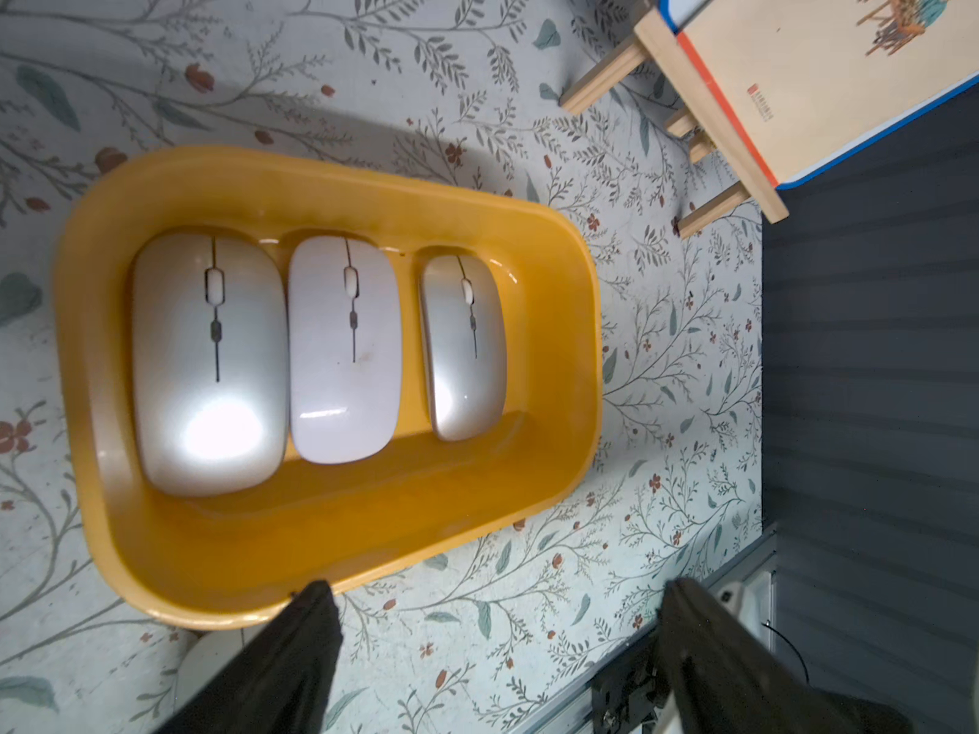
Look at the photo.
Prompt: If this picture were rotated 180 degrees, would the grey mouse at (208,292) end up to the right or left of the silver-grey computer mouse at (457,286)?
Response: right

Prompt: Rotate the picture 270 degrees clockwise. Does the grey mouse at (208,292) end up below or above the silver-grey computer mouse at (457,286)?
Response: below

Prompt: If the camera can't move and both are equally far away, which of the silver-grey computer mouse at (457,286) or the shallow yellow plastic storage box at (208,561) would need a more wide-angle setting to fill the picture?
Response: the shallow yellow plastic storage box

